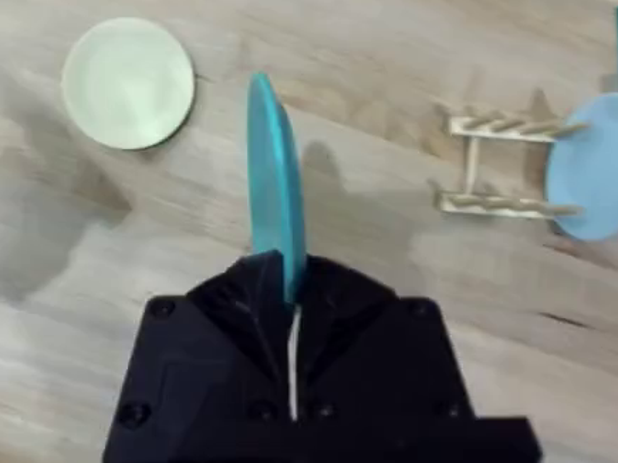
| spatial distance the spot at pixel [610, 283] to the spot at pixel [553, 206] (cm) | 11.4 |
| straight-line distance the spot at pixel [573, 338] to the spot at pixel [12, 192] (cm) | 52.5 |
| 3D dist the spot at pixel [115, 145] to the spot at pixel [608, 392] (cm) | 50.0 |
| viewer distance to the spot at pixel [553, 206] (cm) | 43.5 |
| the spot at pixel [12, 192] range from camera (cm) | 45.4 |
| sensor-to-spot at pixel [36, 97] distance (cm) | 45.3 |
